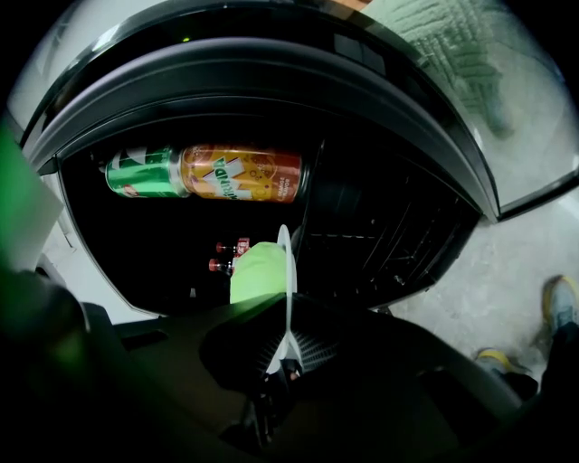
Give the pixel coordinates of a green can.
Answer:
(143, 174)

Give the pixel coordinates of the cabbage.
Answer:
(257, 270)

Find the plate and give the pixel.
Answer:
(290, 270)

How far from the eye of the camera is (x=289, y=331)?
97mm

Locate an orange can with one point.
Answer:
(242, 174)
